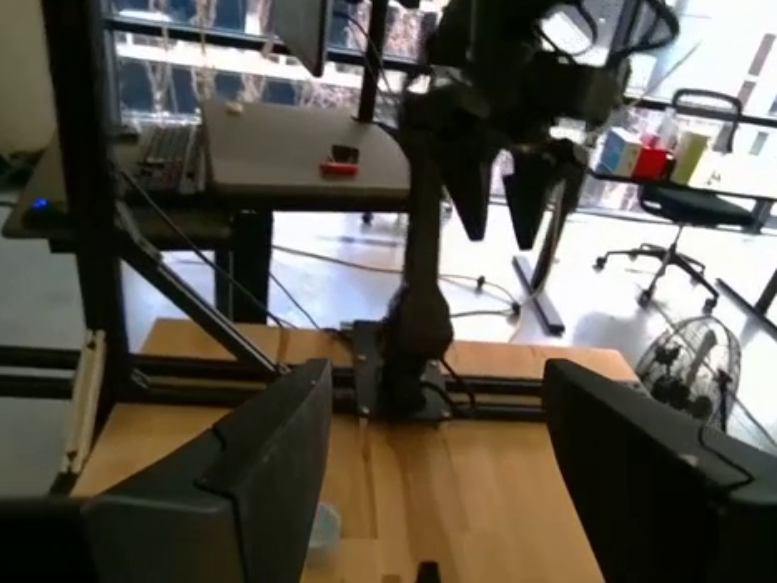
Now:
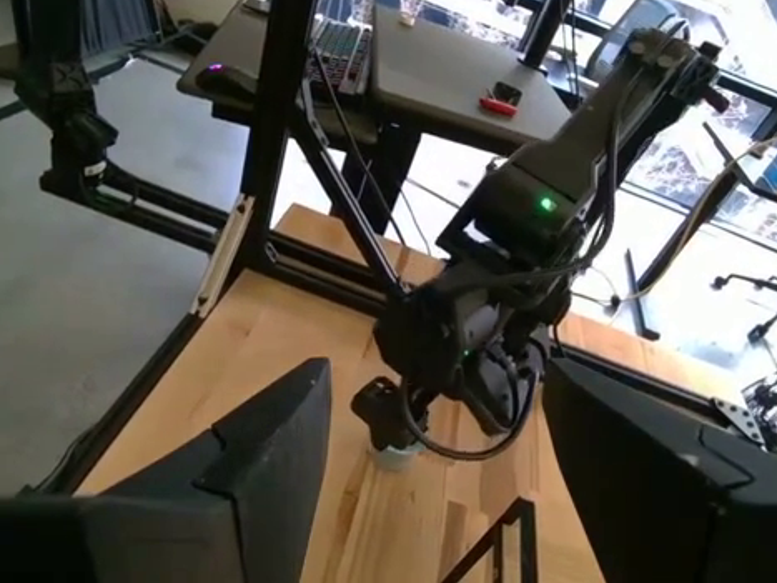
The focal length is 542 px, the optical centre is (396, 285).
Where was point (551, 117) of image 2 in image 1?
[393, 165]
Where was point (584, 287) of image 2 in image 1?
[485, 303]
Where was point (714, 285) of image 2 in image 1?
[597, 266]
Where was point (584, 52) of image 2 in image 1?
[420, 91]
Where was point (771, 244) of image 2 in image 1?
[633, 215]
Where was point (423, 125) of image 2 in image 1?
[273, 204]
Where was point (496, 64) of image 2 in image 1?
[330, 128]
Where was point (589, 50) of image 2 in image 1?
[424, 89]
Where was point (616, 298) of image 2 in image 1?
[516, 305]
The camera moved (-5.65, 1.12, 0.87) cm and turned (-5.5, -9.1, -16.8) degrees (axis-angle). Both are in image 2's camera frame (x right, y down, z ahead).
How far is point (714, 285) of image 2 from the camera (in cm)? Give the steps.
Match in image 1: (597, 266)
Lens distortion: small
Without the rotation = (597, 266) rotated by (5.5, 9.1, 16.8) degrees = (706, 288)
Disparity in x = 706 - 714 = -8 px, too small to triangulate
Depth by eye ≈ 307.2 cm
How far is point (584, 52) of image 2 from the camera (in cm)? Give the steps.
Match in image 1: (420, 91)
Lens distortion: small
Without the rotation = (420, 91) rotated by (5.5, 9.1, 16.8) degrees = (577, 54)
Disparity in x = 577 - 584 = -7 px, too small to triangulate
Depth by eye ≈ 335.2 cm
